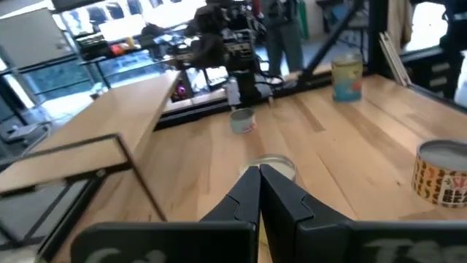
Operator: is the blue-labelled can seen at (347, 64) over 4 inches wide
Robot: nope
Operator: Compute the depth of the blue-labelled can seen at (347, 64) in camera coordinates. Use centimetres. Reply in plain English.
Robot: The blue-labelled can seen at (347, 64) is at a depth of 51.3 centimetres.
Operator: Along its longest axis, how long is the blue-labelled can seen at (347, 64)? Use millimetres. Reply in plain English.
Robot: The estimated length of the blue-labelled can seen at (347, 64) is 105 millimetres.
